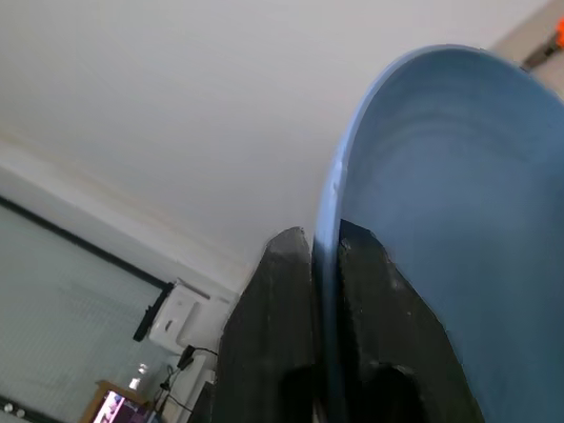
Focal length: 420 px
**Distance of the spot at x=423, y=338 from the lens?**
around 63 mm

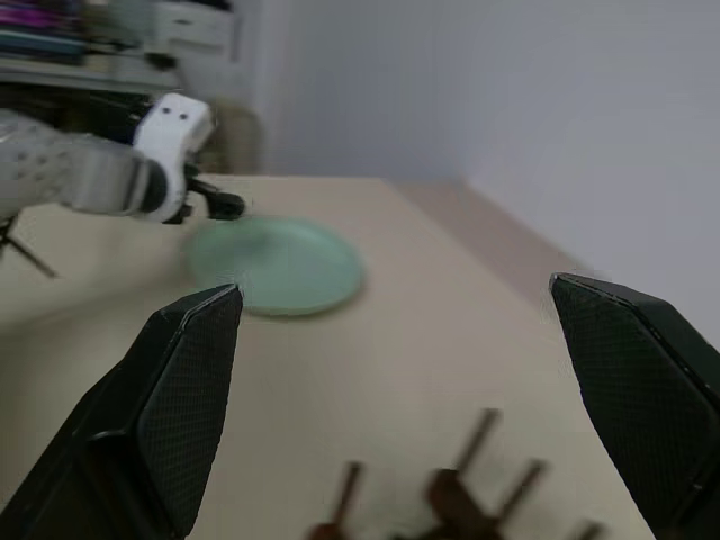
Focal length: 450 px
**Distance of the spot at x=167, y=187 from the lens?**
around 392 mm

